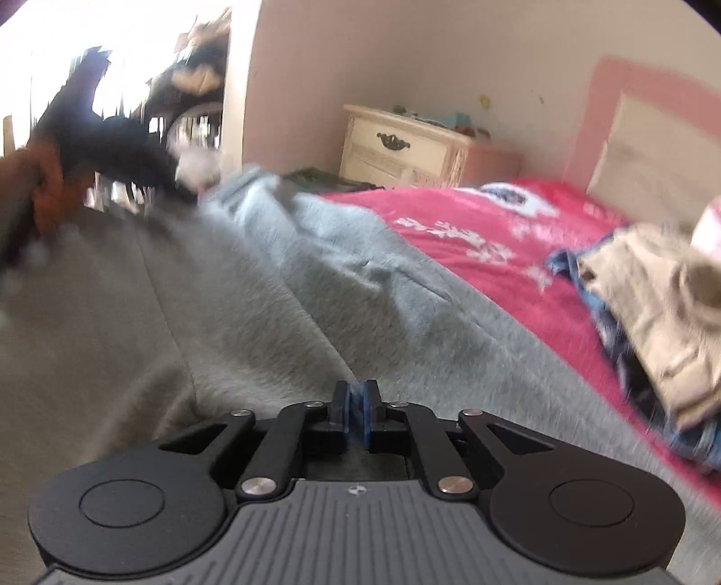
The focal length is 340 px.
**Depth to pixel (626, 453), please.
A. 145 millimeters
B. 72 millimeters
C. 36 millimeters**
A

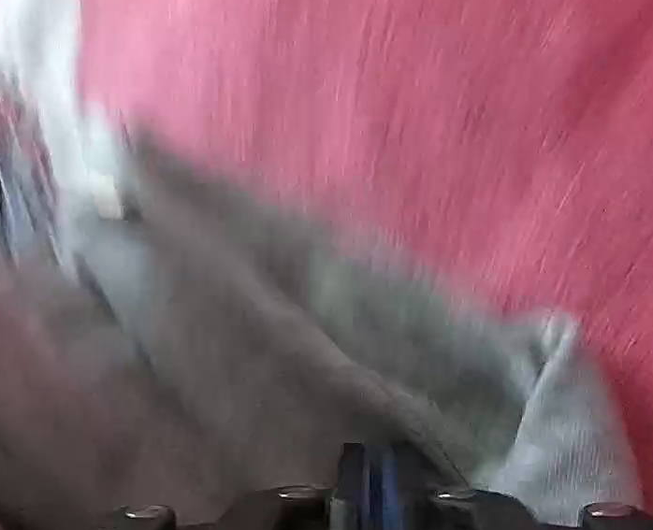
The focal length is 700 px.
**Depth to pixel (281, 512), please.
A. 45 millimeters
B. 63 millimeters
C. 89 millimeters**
C

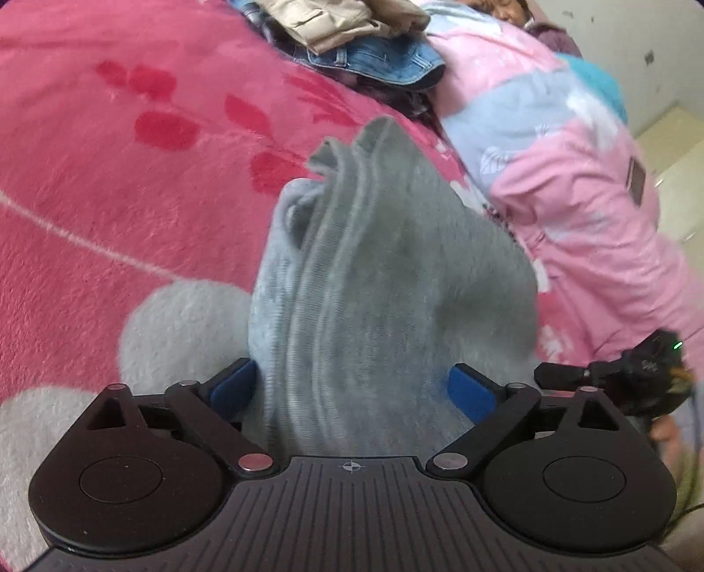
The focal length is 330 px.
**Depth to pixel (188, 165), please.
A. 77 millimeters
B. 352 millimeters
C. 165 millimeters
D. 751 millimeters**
C

